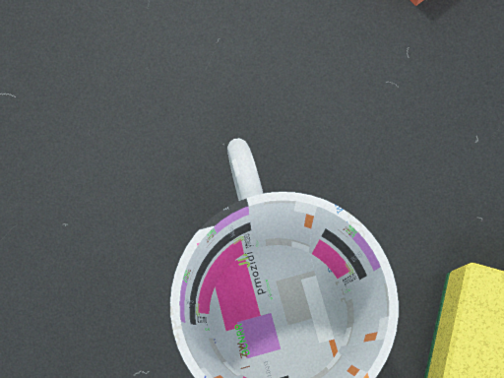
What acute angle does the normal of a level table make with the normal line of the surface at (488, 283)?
approx. 0°
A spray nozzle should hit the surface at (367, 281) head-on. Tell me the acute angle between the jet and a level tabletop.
approx. 4°
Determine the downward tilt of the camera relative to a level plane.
approx. 76°
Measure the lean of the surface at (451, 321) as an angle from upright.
approx. 1°
